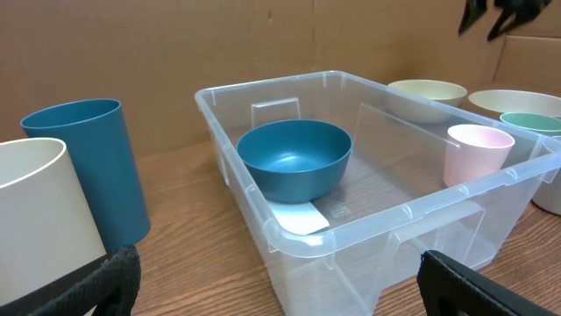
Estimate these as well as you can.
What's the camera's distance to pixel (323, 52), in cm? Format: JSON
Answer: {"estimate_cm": 64.3}
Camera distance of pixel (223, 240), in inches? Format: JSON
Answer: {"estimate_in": 13.9}
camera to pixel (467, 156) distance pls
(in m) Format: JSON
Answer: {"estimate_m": 0.321}
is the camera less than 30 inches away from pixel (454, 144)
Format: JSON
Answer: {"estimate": true}
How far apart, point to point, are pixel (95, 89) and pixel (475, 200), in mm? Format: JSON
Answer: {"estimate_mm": 573}
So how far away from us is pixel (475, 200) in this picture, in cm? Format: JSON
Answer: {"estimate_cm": 21.7}
